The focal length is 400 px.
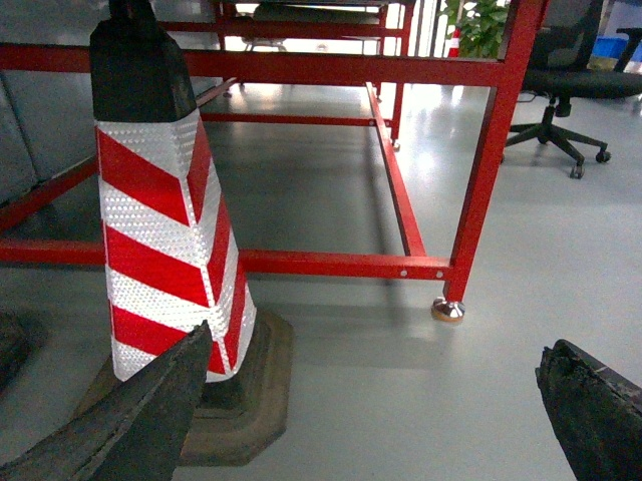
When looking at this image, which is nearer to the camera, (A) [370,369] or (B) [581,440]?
(B) [581,440]

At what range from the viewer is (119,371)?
65.7cm

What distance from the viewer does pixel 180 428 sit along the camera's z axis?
3.50 inches

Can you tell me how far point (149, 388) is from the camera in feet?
0.255

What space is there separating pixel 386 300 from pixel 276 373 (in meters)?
0.370

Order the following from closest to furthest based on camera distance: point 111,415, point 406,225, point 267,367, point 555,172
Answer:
point 111,415 → point 267,367 → point 406,225 → point 555,172

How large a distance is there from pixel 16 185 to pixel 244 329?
3.463 ft

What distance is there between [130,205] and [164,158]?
0.083m

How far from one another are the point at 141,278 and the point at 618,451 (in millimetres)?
603

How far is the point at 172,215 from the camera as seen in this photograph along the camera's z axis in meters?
0.545

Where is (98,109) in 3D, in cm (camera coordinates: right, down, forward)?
(-28.2, -17.1, 49.2)

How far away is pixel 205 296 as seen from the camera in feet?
1.961

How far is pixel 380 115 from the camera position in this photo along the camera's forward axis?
2.102m

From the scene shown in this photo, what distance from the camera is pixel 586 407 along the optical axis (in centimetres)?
8.3

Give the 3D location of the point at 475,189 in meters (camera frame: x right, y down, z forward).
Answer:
(0.292, -0.115, 0.790)

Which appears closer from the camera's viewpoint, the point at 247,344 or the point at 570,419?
the point at 570,419

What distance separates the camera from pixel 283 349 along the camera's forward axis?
831mm

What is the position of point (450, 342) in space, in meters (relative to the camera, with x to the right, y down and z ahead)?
(0.279, 0.214, 0.909)

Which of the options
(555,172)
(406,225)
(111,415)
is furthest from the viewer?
(555,172)

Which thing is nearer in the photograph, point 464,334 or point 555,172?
point 464,334

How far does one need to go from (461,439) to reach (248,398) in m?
0.389

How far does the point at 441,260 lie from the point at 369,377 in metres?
0.315

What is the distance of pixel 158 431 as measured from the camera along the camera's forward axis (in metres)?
0.078
